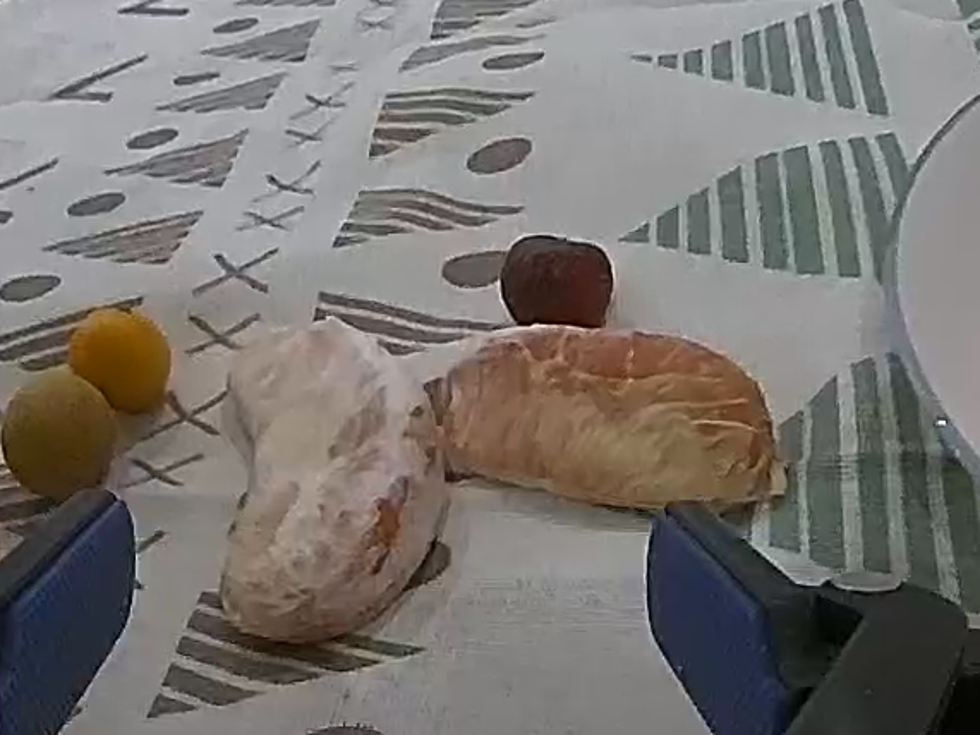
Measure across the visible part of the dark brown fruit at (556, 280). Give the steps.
True size ~ 2.5 cm
Edges: (500, 278), (613, 284)
Size in pixels = sqrt((613 - 500)**2 + (284 - 278)**2) = 113 px
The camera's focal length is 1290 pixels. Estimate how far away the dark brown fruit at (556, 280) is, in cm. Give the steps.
Depth = focal length * true size / size in pixels = 1290 * 2.5 / 113 = 28.5 cm
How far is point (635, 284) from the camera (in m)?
0.295
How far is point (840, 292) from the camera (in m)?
0.267
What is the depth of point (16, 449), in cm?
27.8
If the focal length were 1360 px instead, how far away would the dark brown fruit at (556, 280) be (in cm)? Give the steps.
Depth = focal length * true size / size in pixels = 1360 * 2.5 / 113 = 30.1 cm
